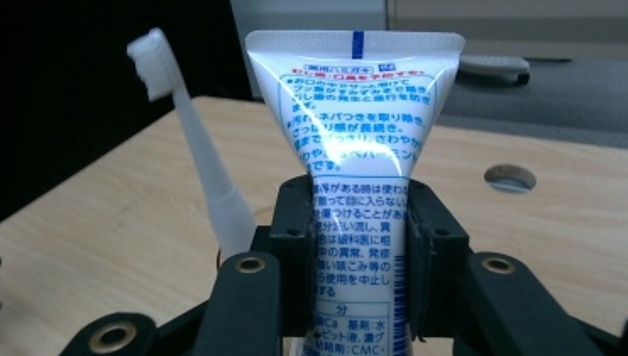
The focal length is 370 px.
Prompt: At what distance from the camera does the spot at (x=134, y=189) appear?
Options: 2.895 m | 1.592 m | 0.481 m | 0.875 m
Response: 0.481 m

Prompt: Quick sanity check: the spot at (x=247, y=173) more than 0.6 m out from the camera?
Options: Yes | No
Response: No

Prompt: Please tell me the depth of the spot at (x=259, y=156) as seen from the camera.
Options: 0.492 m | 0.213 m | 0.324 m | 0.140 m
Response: 0.492 m

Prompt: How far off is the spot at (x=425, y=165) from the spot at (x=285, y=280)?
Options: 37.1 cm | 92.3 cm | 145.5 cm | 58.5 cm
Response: 37.1 cm

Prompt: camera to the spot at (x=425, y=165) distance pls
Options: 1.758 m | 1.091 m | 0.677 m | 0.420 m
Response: 0.420 m

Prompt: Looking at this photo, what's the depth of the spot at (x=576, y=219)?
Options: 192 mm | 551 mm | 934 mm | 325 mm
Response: 325 mm

